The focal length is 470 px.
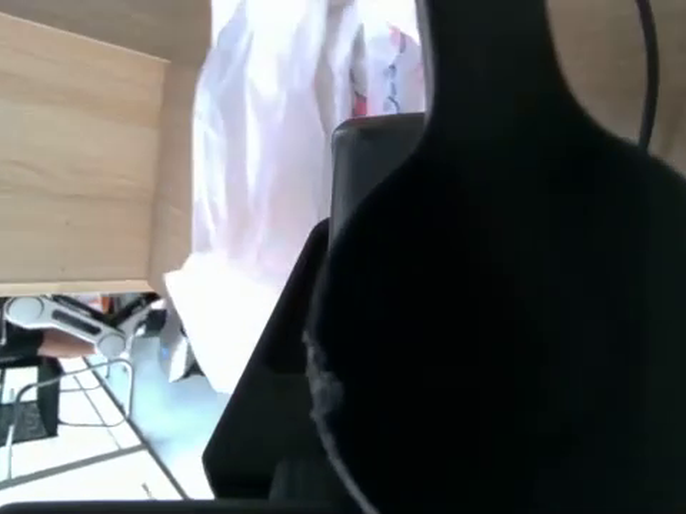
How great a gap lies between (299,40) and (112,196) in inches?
16.81

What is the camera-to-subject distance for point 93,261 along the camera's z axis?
0.675 meters

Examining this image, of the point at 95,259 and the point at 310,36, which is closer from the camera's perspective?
the point at 310,36

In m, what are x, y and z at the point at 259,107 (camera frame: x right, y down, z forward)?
(-0.065, -0.118, 0.373)

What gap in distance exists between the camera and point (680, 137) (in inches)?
8.21

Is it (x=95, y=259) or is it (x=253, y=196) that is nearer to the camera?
(x=253, y=196)

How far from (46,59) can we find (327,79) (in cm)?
40.3

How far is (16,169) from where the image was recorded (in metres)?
0.593

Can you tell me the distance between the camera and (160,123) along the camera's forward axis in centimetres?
66.7

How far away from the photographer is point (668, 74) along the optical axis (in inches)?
8.43

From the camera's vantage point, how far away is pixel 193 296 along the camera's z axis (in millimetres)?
365

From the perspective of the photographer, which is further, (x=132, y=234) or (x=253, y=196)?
(x=132, y=234)

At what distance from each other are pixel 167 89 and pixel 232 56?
1.175 feet

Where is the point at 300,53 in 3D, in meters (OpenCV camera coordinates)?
(-0.032, -0.159, 0.366)

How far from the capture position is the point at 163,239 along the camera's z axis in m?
0.638

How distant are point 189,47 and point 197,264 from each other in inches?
14.20

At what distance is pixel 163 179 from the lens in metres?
0.649
